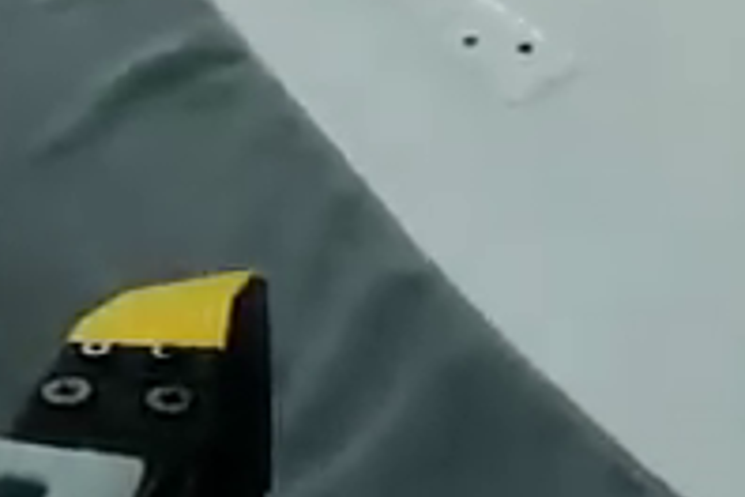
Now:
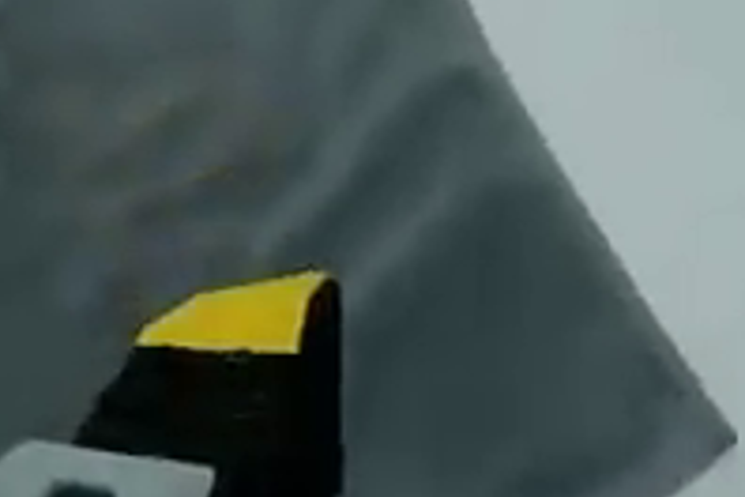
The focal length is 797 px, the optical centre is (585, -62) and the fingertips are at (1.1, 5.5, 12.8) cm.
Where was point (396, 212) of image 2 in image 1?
[368, 405]
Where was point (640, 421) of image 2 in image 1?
out of view
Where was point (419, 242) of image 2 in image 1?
[396, 420]
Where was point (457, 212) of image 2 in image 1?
[421, 394]
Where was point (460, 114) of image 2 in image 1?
[408, 311]
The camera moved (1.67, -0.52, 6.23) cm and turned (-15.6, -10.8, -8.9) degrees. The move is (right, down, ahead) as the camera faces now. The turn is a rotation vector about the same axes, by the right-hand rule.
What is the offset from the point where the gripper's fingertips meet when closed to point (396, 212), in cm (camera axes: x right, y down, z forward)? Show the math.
Same point in image 1: (368, 405)
Lens distortion: too large to triangulate
Depth by eye ≈ 26.3 cm
Right of the camera ≈ -6.7 cm
Down from the camera ≈ 9.7 cm
Offset = (right, down, depth) - fingertips = (-6.7, 9.7, 26.3) - (1.1, 5.5, 12.8) = (-7.8, 4.2, 13.5) cm
Between the fingers? no
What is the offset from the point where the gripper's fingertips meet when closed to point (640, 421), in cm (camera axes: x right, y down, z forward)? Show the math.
Same point in image 1: out of view, so can't triangulate
Depth by eye ≈ 21.6 cm
Right of the camera ≈ 1.7 cm
Down from the camera ≈ 15.1 cm
Offset = (right, down, depth) - fingertips = (1.7, 15.1, 21.6) - (1.1, 5.5, 12.8) = (0.6, 9.6, 8.8) cm
Between the fingers? no
